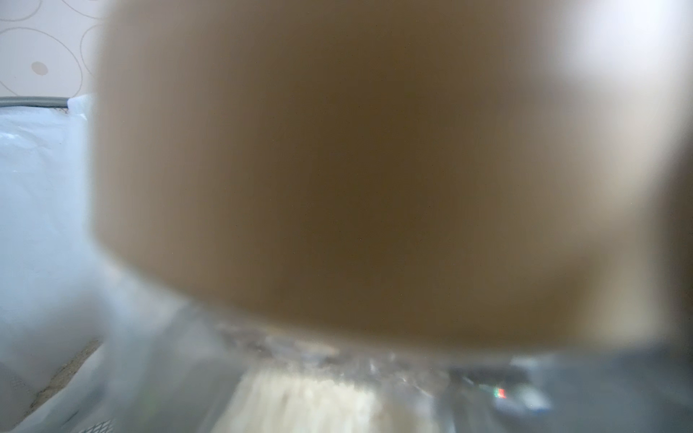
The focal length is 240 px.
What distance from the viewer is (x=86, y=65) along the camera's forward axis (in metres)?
0.45

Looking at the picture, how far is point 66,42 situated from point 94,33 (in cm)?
4.8

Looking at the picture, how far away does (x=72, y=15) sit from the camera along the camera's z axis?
40.9 cm

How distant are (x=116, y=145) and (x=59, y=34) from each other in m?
0.41

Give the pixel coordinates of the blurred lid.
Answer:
[337,169]

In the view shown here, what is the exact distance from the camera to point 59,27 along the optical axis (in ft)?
1.32

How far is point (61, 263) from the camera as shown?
0.25m

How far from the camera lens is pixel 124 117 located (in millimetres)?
202

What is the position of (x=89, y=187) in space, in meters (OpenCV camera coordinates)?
(-0.240, -0.025, 0.227)

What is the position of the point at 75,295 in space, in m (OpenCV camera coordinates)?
(-0.304, 0.084, 0.272)

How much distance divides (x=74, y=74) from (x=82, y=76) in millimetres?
11

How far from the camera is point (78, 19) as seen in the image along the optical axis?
0.42 meters

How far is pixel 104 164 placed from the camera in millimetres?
216

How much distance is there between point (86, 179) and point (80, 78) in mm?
392

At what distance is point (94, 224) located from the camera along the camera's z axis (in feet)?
0.78
